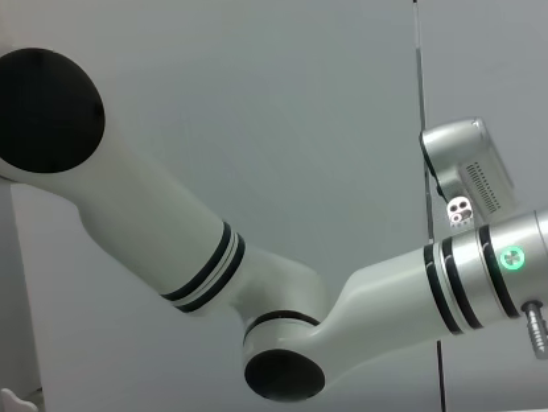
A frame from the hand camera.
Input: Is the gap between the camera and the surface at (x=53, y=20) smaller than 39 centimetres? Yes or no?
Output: No.
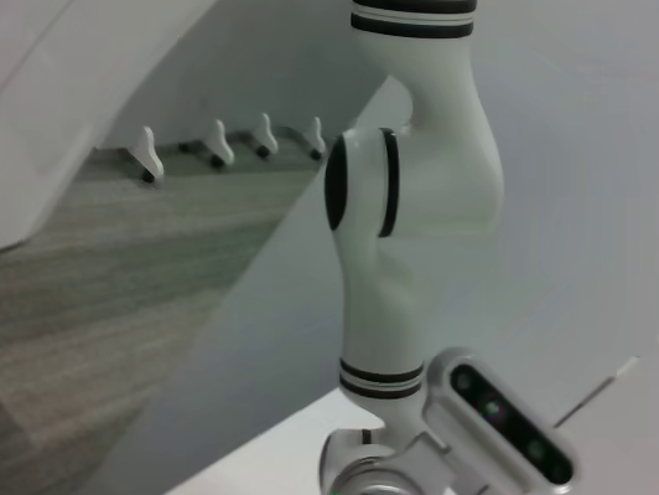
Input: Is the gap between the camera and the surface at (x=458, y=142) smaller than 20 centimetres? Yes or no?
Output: No.
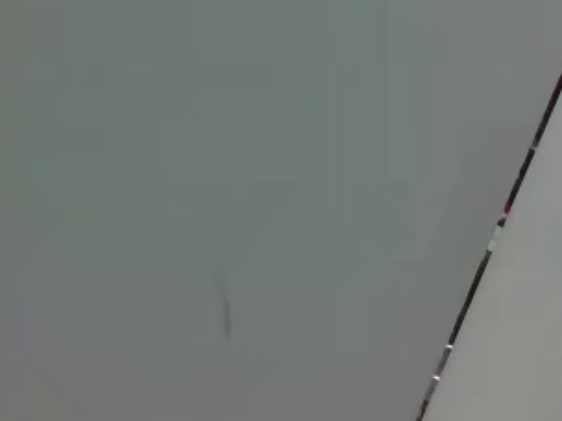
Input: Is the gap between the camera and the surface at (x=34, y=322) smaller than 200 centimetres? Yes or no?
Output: Yes.
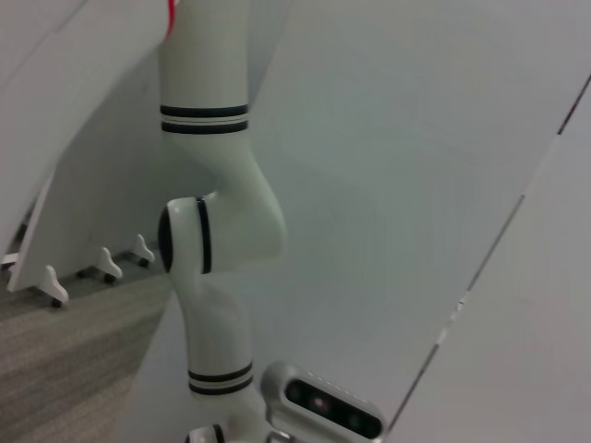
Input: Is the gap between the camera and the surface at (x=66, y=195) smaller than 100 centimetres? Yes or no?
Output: No.
